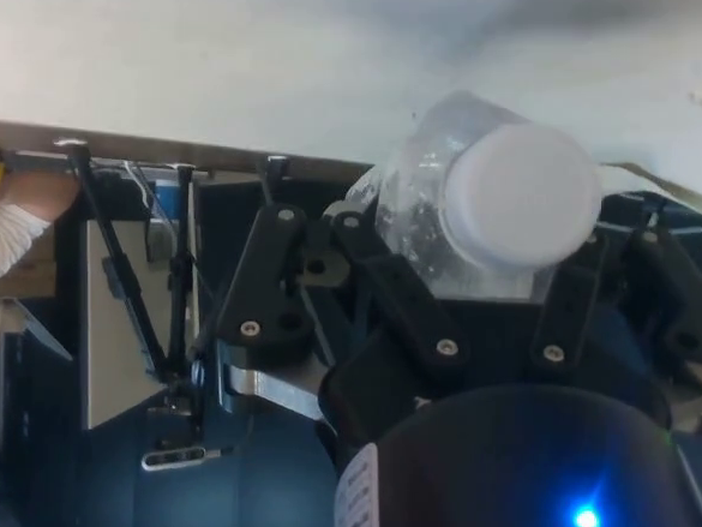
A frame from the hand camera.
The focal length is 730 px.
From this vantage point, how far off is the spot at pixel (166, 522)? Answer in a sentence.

Judging by eye, the spot at pixel (166, 522) is 85.9 inches from the camera.

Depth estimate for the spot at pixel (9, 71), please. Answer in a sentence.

In this image, the depth of the spot at pixel (9, 71) is roughly 14.4 inches.

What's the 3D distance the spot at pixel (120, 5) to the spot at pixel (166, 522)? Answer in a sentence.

The distance of the spot at pixel (120, 5) from the spot at pixel (166, 522) is about 85.2 inches.

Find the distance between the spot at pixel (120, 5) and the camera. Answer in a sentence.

The spot at pixel (120, 5) appears at a camera distance of 10.0 inches.

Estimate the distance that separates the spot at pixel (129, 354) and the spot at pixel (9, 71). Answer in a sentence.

A string stretched from the spot at pixel (129, 354) to the spot at pixel (9, 71) would measure 41.0 inches.

